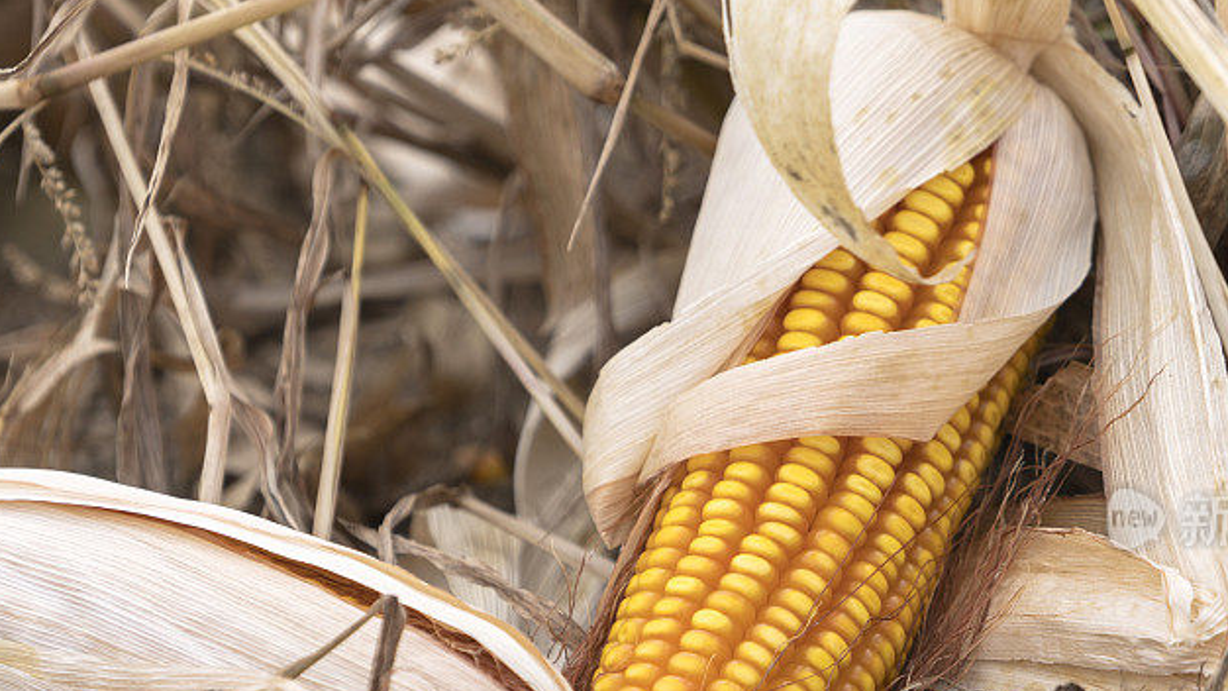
**Question:** Compared with the surface at (381, 287), is the corn husk at (787, 240) closer to the camera?
(a) Yes (b) No
**Answer:** (a) Yes

**Question:** Could you tell me how far apart the dried husk leaf at (1136, 448) and the corn husk at (787, 240) really are?
(a) 2 centimeters (b) 4 centimeters (c) 8 centimeters
**Answer:** (c) 8 centimeters

**Question:** distance from camera to the surface at (1050, 130)?
(a) 18 centimeters (b) 40 centimeters
**Answer:** (b) 40 centimeters

**Question:** Estimate how far from the lens the dried husk leaf at (1136, 448) is.
(a) 39 centimeters (b) 24 centimeters
**Answer:** (a) 39 centimeters

**Question:** Depth of the surface at (689, 407) from the viewer?
(a) 20 centimeters (b) 11 centimeters (c) 37 centimeters (d) 6 centimeters
**Answer:** (c) 37 centimeters

**Question:** Measure the surface at (1050, 130) to the surface at (14, 505), straight line.
(a) 21 centimeters (b) 11 centimeters
**Answer:** (a) 21 centimeters

**Question:** In this picture, how far from the camera is the surface at (14, 505)?
(a) 35 centimeters (b) 3 centimeters (c) 16 centimeters (d) 7 centimeters
**Answer:** (a) 35 centimeters

